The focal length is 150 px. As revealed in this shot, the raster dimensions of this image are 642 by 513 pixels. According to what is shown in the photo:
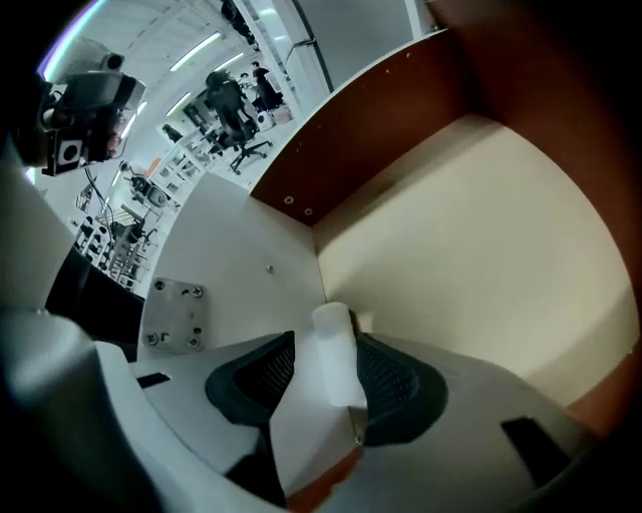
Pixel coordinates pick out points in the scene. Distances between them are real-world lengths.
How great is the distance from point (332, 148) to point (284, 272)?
0.144 m

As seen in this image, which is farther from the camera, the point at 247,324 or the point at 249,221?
the point at 249,221

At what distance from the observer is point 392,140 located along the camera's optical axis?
14.0cm

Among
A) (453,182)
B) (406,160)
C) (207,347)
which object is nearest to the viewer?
(207,347)

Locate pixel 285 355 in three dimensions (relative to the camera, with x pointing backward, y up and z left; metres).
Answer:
(-0.084, -0.062, 0.024)

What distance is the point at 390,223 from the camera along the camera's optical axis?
15.8 centimetres

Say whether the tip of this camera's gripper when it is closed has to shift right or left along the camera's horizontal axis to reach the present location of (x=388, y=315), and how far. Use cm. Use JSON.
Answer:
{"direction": "right", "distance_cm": 7.2}

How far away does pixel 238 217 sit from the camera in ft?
0.472

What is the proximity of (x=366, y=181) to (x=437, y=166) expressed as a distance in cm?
8.9

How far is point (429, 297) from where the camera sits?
11.6 centimetres

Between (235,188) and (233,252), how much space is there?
84 mm

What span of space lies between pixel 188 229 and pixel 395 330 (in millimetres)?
212

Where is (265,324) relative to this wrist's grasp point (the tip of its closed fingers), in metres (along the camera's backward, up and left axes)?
(-0.013, -0.006, 0.043)

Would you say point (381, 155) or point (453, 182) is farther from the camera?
point (381, 155)

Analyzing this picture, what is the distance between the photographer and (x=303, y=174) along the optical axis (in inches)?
6.37

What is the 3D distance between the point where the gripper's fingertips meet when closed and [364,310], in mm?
71

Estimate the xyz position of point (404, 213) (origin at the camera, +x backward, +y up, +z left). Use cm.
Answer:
(-14.9, 4.6, -8.8)

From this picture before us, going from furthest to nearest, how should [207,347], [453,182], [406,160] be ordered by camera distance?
[406,160] → [453,182] → [207,347]

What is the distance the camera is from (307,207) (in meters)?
0.202

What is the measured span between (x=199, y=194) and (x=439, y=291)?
0.789 feet

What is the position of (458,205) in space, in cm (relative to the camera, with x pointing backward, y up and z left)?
(-11.1, 4.8, -12.9)

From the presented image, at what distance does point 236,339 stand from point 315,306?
9.1 cm

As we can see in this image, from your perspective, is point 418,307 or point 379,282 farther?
point 379,282

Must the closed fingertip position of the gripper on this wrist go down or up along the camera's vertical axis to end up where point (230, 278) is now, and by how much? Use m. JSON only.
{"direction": "up", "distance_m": 0.035}

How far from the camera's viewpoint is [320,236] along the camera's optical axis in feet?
0.721

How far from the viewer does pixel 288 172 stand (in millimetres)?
156

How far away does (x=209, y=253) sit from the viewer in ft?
0.355
